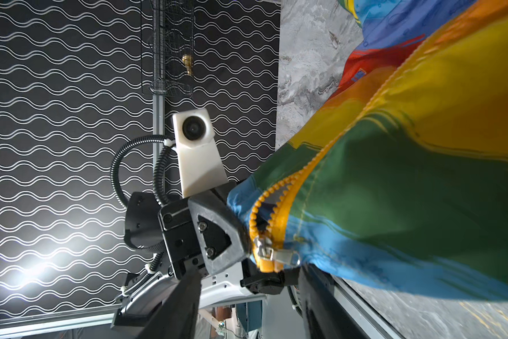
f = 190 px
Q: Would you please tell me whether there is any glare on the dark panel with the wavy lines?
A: Yes, there is a bright patch of glare on the dark panel.
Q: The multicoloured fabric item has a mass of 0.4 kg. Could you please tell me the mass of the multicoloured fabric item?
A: Its mass is 0.4 kg.
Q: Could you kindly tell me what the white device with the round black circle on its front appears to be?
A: It appears to be a camera.
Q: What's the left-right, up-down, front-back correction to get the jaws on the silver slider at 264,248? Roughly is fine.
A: Right 1 centimeter, up 1 centimeter and forward 1 centimeter.
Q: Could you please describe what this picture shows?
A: A robotic arm is beside a multicoloured fabric item with a yellow zipper, on a grey marbled surface, with a dark wavy-patterned panel behind it.
